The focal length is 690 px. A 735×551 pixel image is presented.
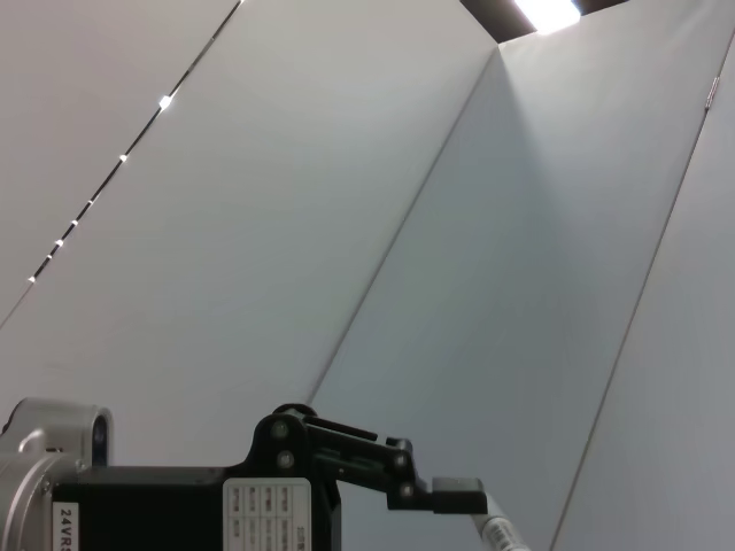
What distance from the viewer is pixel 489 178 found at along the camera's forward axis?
911mm

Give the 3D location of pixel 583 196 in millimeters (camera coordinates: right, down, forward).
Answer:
(230, -89, 770)

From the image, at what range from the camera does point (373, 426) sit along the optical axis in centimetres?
78.9

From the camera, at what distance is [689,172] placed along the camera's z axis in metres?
0.687

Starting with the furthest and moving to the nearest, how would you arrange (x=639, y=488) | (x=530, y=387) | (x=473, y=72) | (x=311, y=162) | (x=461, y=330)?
1. (x=473, y=72)
2. (x=311, y=162)
3. (x=461, y=330)
4. (x=530, y=387)
5. (x=639, y=488)

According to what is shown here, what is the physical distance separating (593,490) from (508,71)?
66.7 centimetres

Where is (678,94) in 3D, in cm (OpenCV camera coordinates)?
(32.7, -19.8, 75.8)

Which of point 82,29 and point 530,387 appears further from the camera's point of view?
point 82,29

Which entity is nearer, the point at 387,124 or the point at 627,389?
the point at 627,389

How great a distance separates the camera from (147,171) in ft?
2.666

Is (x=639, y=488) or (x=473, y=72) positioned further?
(x=473, y=72)

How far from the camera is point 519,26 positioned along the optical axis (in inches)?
45.67

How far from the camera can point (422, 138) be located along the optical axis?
1019mm

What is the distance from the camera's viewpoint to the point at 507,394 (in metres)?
0.683

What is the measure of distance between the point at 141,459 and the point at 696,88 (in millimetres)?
728

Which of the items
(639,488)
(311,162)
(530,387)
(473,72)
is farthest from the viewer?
(473,72)

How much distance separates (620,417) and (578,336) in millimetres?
99

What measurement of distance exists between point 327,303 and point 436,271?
15.4 centimetres

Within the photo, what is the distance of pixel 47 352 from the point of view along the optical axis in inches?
29.20

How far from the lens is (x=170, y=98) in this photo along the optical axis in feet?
2.747

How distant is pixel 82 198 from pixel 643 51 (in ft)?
2.210

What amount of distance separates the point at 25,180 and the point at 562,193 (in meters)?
0.583

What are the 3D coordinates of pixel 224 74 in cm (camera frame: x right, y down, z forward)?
(-18.7, -25.3, 86.9)
